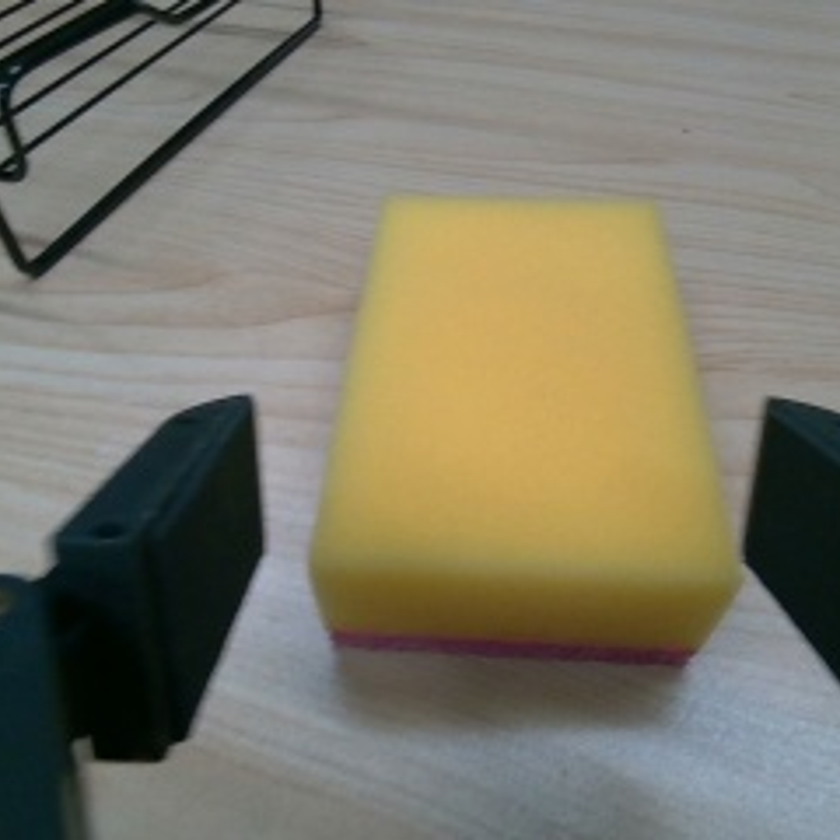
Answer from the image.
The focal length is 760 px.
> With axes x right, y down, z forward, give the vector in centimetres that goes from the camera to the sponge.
(1.3, 1.9, 12.7)
